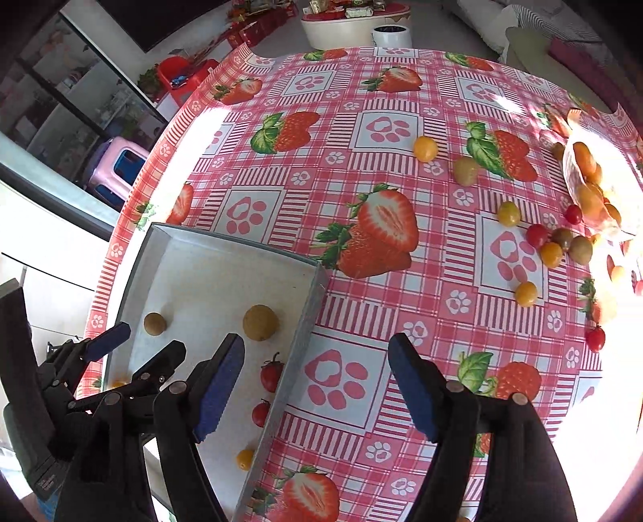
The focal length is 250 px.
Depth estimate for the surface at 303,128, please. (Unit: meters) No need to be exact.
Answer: 0.25 m
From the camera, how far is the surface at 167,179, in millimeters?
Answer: 272 mm
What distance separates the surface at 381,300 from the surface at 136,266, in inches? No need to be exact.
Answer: 10 in
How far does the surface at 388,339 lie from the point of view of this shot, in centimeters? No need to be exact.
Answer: 17 cm
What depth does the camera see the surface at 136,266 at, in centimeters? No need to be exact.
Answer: 22 cm
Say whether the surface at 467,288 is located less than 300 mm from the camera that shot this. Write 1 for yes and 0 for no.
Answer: 1
